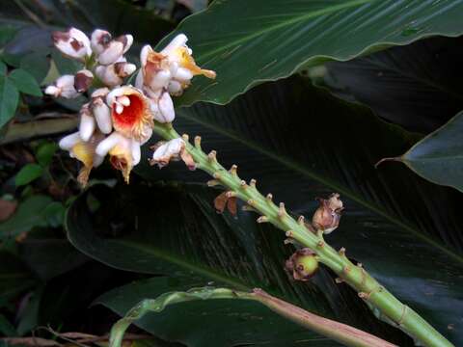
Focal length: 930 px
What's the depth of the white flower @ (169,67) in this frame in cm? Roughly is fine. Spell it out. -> Fifty-one centimetres.
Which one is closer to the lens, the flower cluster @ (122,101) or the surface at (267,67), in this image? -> The flower cluster @ (122,101).
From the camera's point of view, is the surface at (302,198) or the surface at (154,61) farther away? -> The surface at (302,198).
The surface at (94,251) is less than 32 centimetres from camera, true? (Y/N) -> N.
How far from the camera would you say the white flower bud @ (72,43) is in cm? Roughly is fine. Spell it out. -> Fifty-one centimetres.
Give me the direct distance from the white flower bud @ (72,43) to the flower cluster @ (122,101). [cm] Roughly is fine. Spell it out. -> Five centimetres.
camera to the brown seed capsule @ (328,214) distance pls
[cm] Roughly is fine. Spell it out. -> Fifty-two centimetres.
